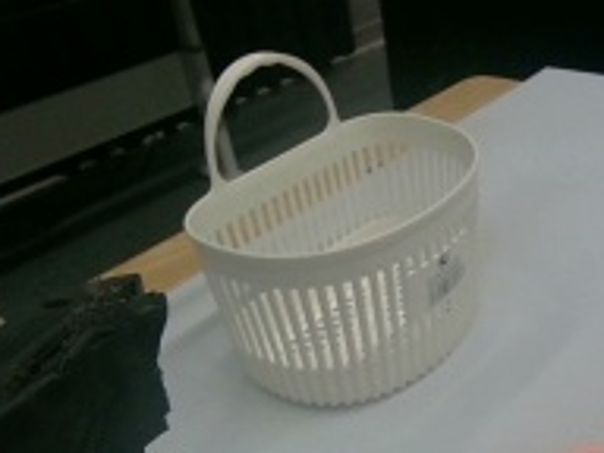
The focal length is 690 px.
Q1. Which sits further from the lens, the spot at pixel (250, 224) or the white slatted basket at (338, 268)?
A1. the spot at pixel (250, 224)

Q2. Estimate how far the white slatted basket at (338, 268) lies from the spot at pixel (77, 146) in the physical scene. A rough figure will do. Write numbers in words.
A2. one hundred sixty-nine centimetres

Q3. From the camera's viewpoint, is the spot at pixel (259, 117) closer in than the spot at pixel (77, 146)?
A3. no

